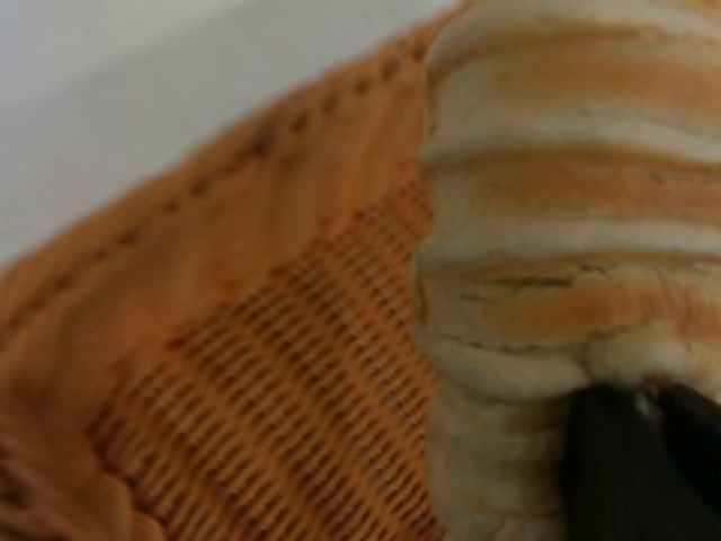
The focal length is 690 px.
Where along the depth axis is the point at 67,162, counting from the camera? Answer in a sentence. By my estimate, the point at 67,162 is 26.0 cm from the camera.
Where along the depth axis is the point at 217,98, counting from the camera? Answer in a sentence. By my estimate, the point at 217,98 is 29.7 cm from the camera.
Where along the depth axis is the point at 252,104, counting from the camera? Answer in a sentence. By my estimate, the point at 252,104 is 30.4 cm from the camera.
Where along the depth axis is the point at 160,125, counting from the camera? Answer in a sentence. By my estimate, the point at 160,125 is 28.1 cm from the camera.
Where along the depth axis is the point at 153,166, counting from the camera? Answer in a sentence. By my estimate, the point at 153,166 is 27.6 cm from the camera.
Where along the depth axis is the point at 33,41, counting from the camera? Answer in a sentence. By my estimate, the point at 33,41 is 26.3 cm from the camera.
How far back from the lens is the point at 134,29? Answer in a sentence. The camera's distance to the point at 134,29 comes out to 28.5 cm.
